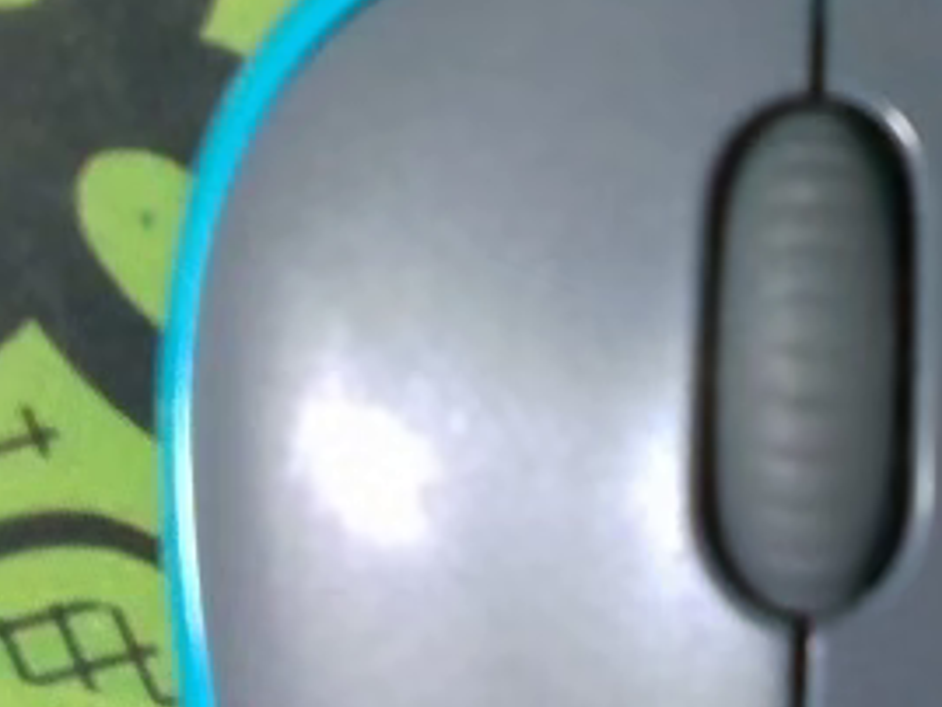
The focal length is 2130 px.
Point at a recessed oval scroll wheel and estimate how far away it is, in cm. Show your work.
Position in the image: (810, 488)
Edge pixels: (807, 103), (807, 617)
Span in the image = 617 − 103 = 514 px
Actual span ≈ 2.1 cm
Distance = focal length × actual span ÷ span in the image = 2130 × 2.1 ÷ 514 = 8.7 cm
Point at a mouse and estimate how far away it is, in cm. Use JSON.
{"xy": [824, 365], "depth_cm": 8.8}
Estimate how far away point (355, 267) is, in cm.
8.9
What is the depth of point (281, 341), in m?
0.089
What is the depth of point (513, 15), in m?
0.091
